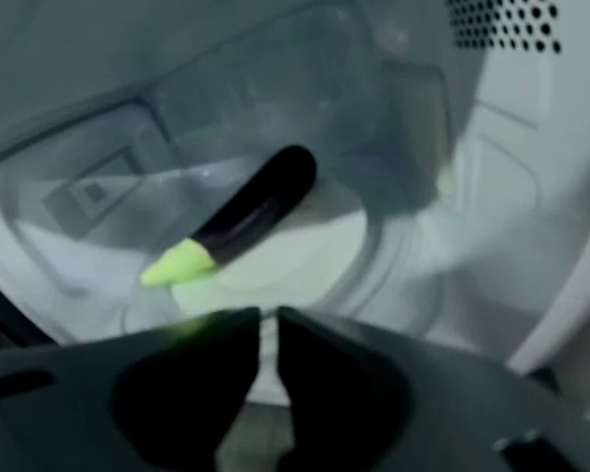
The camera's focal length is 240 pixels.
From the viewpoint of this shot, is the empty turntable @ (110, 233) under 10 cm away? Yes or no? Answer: I don't see an empty turntable.
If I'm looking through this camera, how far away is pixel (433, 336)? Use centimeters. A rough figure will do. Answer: 10 cm
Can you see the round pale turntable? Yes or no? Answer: yes
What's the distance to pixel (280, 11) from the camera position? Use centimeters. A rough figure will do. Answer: 15 cm
